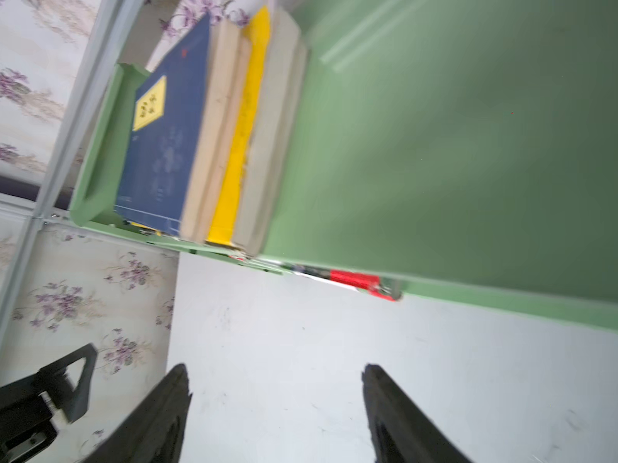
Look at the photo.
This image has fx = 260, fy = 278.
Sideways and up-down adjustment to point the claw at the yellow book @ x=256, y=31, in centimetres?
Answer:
1.1 cm to the left; 12.1 cm up.
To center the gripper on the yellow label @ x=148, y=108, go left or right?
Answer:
Left.
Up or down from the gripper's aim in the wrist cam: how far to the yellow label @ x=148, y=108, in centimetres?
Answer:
7.4 cm up.
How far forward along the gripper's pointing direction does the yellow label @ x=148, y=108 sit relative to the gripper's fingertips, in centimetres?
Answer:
About 20.6 cm.
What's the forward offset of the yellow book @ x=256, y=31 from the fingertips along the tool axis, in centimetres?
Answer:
About 14.6 cm.
